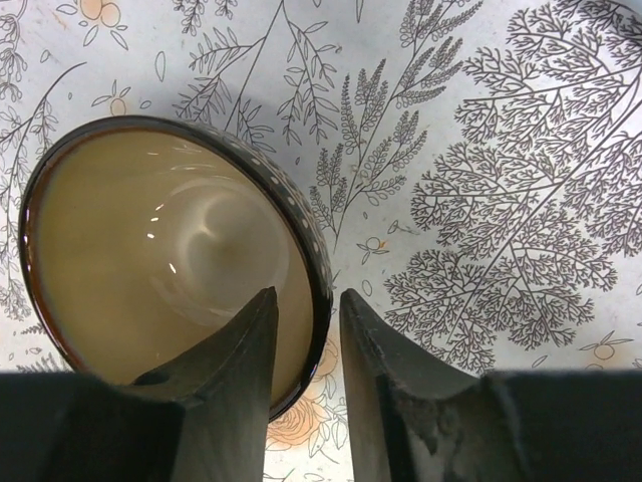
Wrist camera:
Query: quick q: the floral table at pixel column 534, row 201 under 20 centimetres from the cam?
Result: Yep.
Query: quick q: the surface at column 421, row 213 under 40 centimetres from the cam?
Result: Yep.
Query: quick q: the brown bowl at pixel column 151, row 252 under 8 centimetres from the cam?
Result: Nope.
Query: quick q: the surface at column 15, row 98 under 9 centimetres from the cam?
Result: Nope.
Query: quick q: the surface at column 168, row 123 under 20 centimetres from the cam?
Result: Yep.
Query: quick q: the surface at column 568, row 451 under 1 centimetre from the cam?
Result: Nope.
